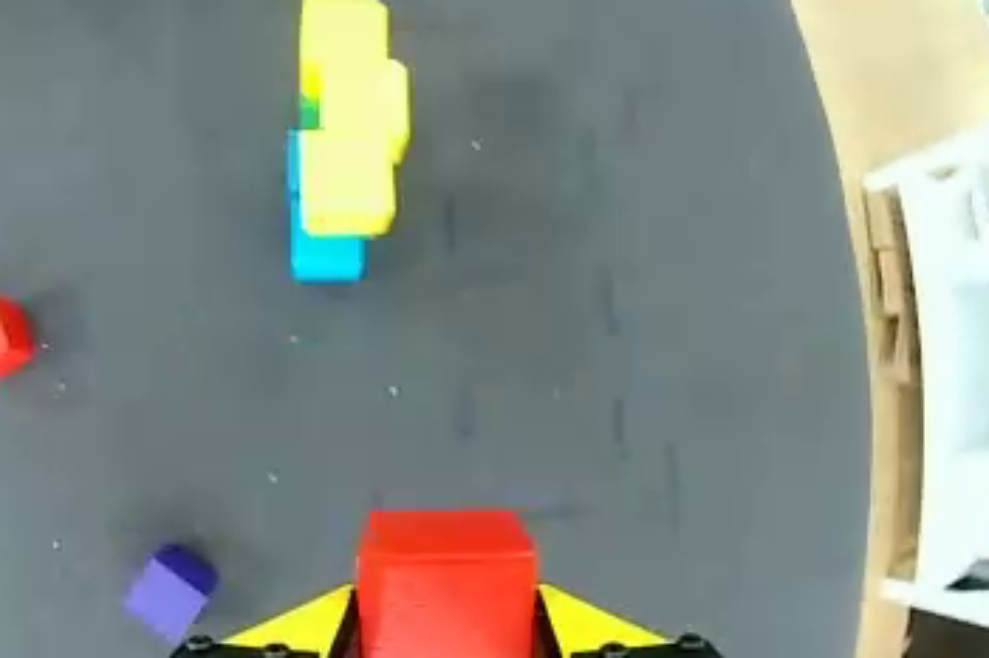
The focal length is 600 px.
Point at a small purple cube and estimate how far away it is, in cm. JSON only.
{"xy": [176, 583], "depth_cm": 22.7}
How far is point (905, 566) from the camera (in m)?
1.283
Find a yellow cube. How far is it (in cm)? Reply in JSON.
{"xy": [346, 170], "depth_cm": 19.6}
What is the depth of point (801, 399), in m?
0.343
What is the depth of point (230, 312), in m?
0.268
